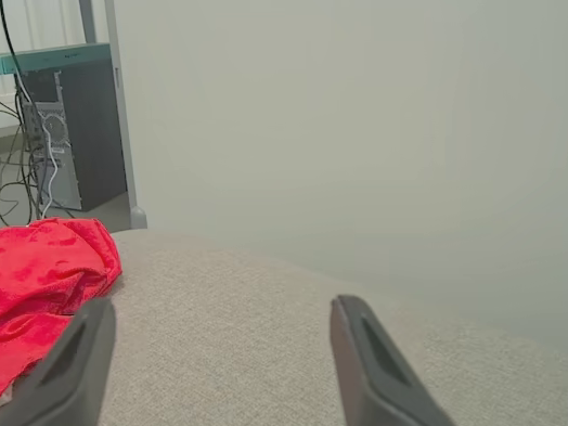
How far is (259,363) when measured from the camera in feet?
1.090

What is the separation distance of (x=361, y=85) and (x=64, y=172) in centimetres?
115.9

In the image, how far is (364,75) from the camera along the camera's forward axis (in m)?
0.700

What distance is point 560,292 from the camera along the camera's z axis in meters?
0.629

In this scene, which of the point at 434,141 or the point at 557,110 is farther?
the point at 434,141

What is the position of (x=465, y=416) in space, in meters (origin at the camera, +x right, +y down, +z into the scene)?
(0.097, 0.110, 0.291)

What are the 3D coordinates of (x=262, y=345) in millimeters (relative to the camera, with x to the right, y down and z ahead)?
(-15, 89, 354)

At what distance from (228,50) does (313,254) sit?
0.329 m

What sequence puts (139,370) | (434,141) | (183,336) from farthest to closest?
(434,141)
(183,336)
(139,370)

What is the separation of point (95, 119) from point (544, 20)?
1376 millimetres

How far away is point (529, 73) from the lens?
0.597m

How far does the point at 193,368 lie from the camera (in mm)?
325

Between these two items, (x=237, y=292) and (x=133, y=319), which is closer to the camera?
(x=133, y=319)

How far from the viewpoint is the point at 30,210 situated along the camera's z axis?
69.39 inches

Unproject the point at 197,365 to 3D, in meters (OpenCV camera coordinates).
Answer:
(-0.055, 0.097, 0.328)

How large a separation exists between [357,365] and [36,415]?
4.9 cm

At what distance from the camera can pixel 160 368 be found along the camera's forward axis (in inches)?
12.78

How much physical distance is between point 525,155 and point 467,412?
0.397 metres

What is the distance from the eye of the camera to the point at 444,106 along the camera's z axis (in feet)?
2.151

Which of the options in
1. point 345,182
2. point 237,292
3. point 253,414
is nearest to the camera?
point 253,414

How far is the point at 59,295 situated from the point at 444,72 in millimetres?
488

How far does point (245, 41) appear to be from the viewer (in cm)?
78.9

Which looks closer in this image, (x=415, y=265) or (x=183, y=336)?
(x=183, y=336)
